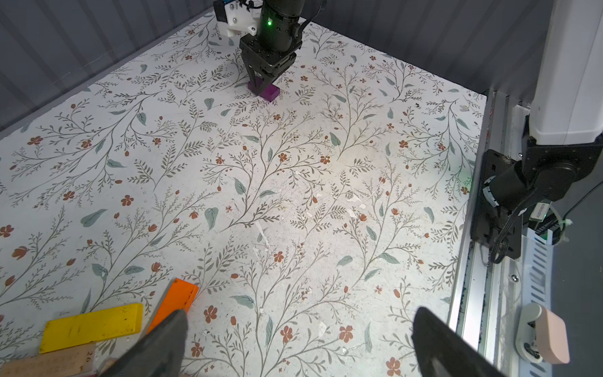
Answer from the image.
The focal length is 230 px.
**Question:** Answer this for the image: the point at 387,124 closer to the camera than the point at 337,344?
**Answer:** No.

**Question:** What's the distance from my viewpoint to the point at 152,264, in millimetres? Say it as you would aloud.
**Answer:** Two hundred ninety-three millimetres.

**Question:** Q: distance between the point at 387,124 and the point at 337,344, in millimetres? Say it as you would aloud.
**Answer:** Three hundred seventy-four millimetres.

**Question:** What distance is the point at 124,291 from the camera at, in millimetres? Say it as you would aloud.
**Answer:** Two hundred seventy-five millimetres.

**Question:** What's the depth of the point at 234,69 in this frame, in millimetres? Say it as you would aloud.
**Answer:** Four hundred eighty-nine millimetres.

**Question:** Which object, the point at 187,181 or the point at 258,363, has more distance to the camera?
**Answer:** The point at 187,181.

**Question:** Next, the distance between the point at 258,363 and the point at 152,264. Give it in millimetres. Say it as you would aloud.
**Answer:** One hundred seventy-six millimetres.

**Question:** What is the distance between the point at 187,181 and the point at 124,291, measured point to point, in millimetres? Say it as you would aloud.
**Answer:** One hundred fifty-six millimetres.

